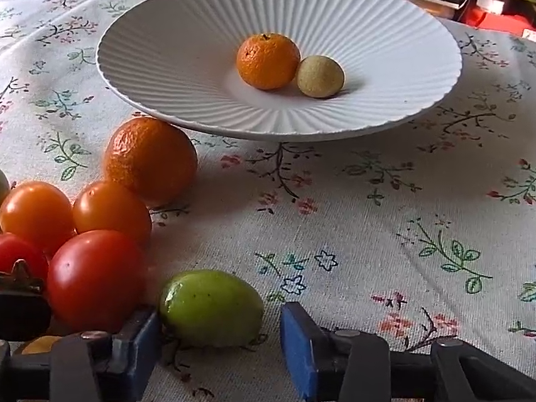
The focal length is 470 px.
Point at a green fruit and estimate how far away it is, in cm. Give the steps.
Location: (211, 307)
Edge pixels: (210, 269), (210, 348)
Size in pixels = 348 - 269 = 79 px
Physical size ≈ 2.6 cm
Distance from the camera = focal length × physical size / size in pixels = 470 × 2.6 / 79 = 15.5 cm
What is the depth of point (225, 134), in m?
0.18
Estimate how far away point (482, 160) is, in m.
0.21
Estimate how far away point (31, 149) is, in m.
0.25
